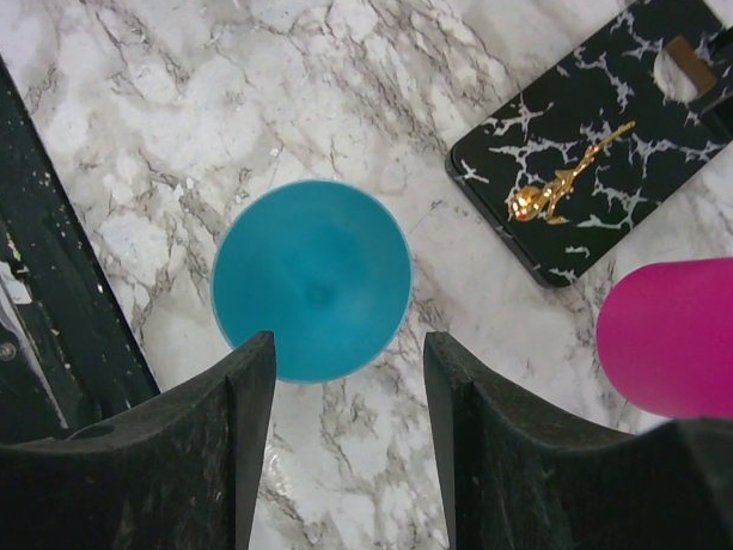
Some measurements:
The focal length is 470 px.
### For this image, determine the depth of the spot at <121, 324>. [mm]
343 mm.

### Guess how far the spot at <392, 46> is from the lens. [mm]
380 mm.

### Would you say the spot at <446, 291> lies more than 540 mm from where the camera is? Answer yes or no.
No.

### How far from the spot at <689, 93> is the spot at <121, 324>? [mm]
484 mm.

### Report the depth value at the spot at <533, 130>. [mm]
364 mm.

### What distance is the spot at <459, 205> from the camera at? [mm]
373 mm.

